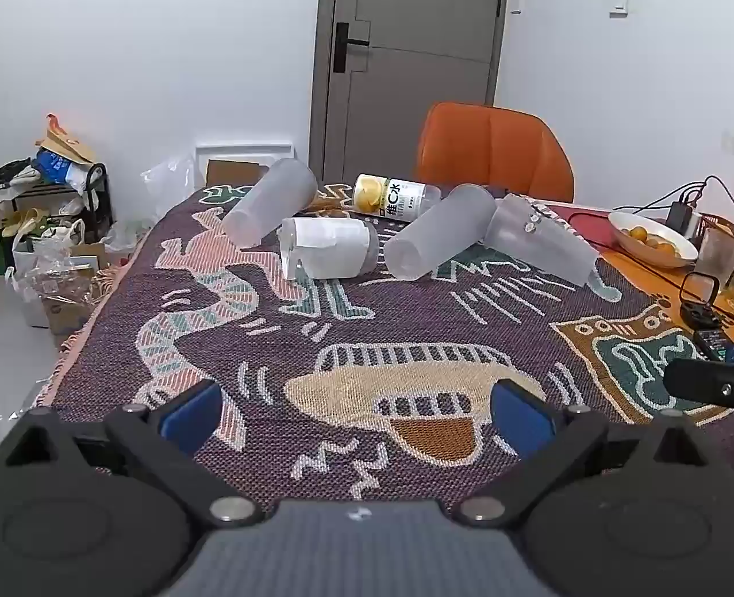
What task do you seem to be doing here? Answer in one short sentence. I seem to be getting ready to pick up or tidy the containers lying on the table, though my gripper is empty and the exact task isn't clear.
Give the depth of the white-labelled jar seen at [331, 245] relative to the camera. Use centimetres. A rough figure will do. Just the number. 43
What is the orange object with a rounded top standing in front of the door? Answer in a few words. The back of a chair
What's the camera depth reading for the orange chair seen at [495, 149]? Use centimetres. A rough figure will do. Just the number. 102
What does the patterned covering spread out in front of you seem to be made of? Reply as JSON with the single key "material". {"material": "woven fabric"}
